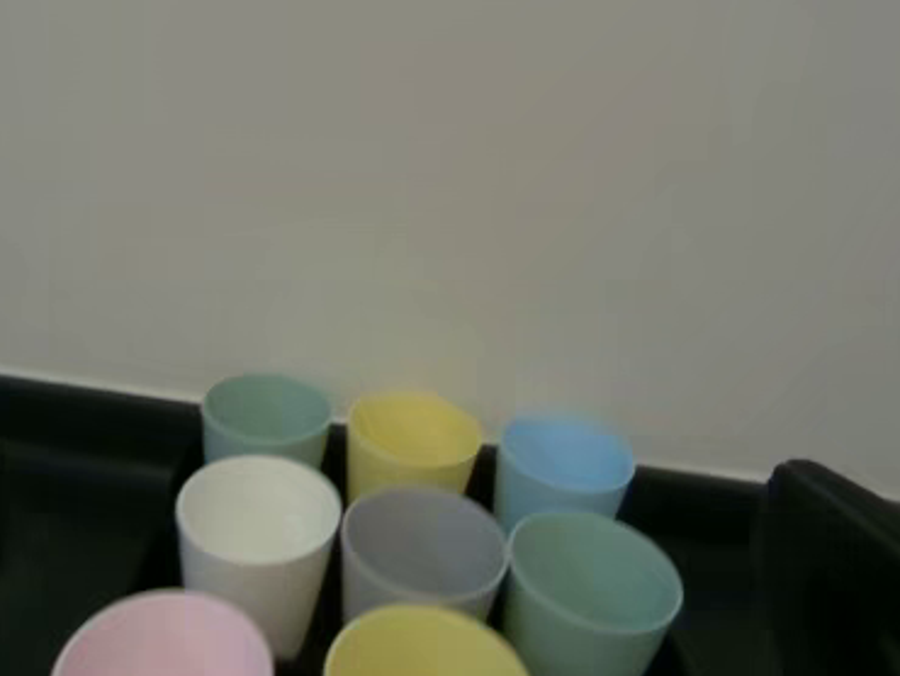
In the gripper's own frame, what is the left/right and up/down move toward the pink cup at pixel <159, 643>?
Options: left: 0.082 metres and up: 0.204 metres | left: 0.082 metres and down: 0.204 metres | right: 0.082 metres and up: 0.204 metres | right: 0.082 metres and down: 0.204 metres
left: 0.082 metres and down: 0.204 metres
